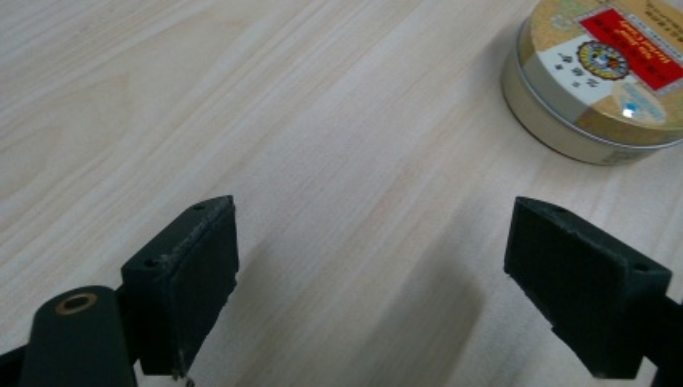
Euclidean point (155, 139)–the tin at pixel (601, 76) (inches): 6.2
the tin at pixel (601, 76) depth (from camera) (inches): 4.6
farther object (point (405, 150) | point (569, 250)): point (405, 150)
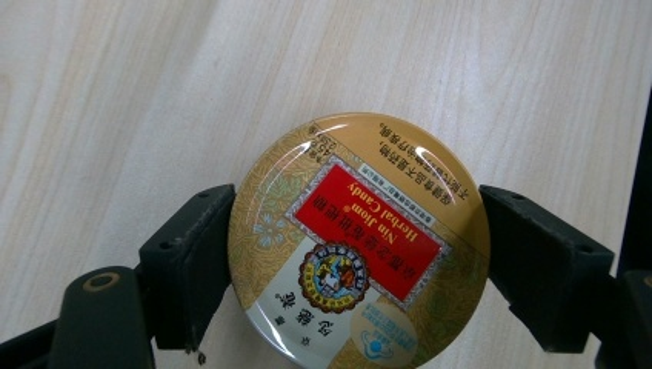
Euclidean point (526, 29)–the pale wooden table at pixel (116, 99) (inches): 6.4
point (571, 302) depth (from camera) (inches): 2.6
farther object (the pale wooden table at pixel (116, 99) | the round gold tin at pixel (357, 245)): pale wooden table
